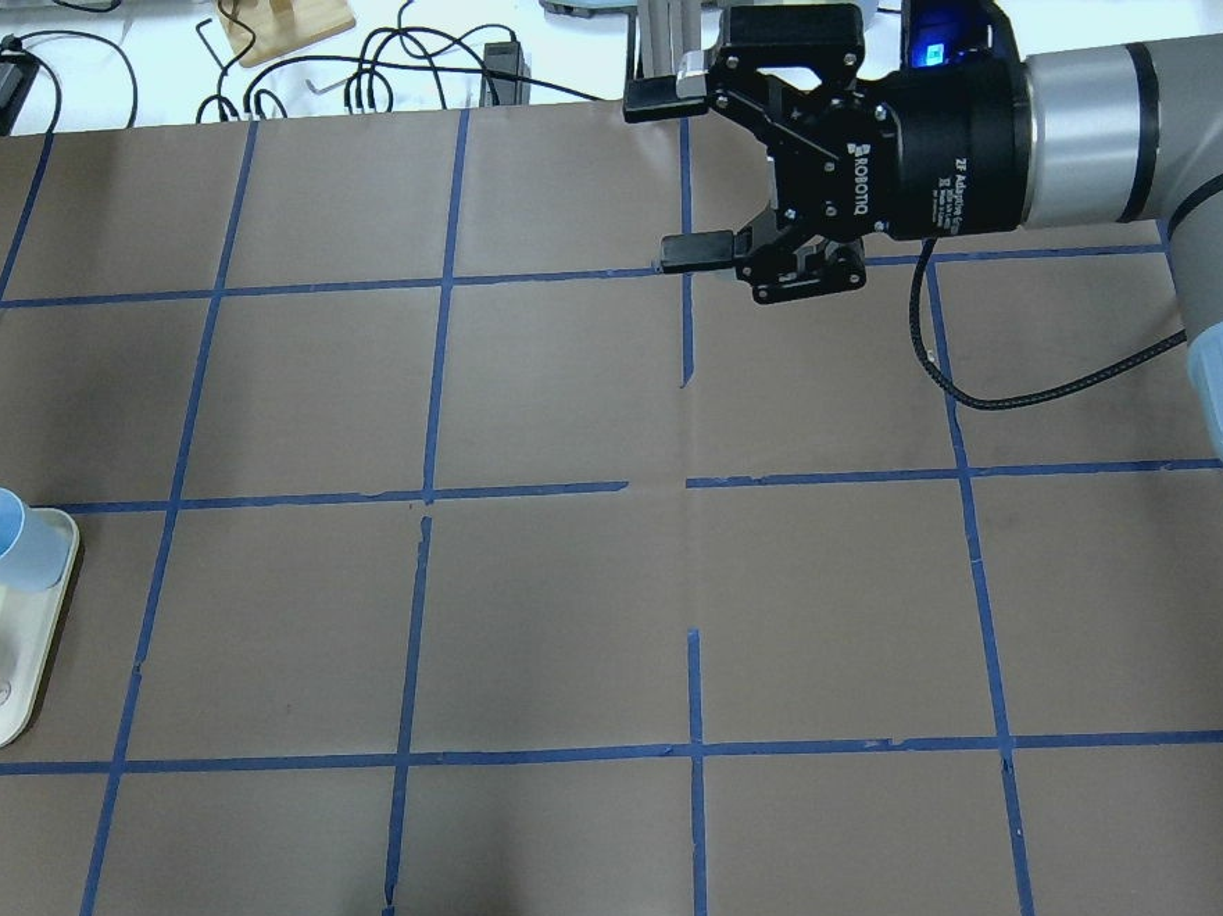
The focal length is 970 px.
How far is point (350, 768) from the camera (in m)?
0.795
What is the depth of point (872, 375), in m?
0.919
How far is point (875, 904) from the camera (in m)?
0.734
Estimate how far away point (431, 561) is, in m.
0.865
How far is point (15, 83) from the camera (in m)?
1.246
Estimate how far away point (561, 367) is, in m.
0.944
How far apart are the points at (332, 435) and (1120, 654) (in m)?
0.732
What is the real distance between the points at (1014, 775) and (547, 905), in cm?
37.8
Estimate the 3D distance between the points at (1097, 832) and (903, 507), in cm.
30.1
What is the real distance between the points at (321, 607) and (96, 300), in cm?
44.3
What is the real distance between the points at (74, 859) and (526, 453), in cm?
49.4
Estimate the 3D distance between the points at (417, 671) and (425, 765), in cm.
8.0
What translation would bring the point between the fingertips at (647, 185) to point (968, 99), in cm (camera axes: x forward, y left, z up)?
-6.1, -13.7, 1.7
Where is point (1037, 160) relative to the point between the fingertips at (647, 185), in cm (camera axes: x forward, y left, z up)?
-5.8, -16.7, -0.8
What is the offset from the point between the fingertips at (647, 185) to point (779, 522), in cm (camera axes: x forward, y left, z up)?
39.3, -10.8, -17.3
